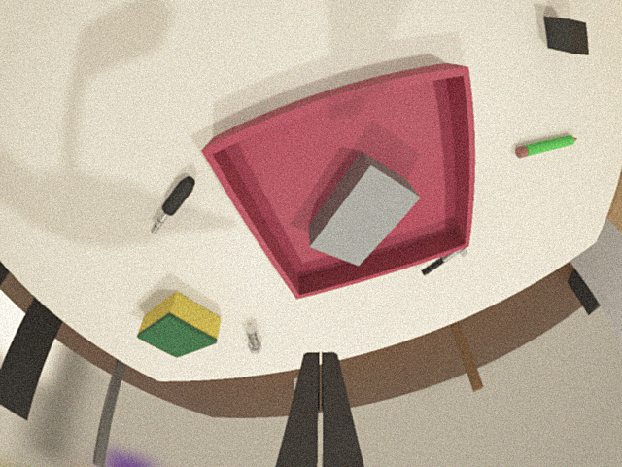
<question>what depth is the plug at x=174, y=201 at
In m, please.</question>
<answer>Estimated at 0.159 m.</answer>
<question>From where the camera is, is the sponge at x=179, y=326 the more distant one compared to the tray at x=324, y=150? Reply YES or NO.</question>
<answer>YES</answer>
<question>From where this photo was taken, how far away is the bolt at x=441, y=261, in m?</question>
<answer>Approximately 0.215 m.</answer>
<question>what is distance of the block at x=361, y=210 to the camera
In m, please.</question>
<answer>Close to 0.156 m.</answer>
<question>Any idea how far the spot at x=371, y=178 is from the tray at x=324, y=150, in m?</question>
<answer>That's roughly 0.036 m.</answer>
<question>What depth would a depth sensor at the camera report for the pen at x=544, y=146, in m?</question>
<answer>Estimated at 0.141 m.</answer>
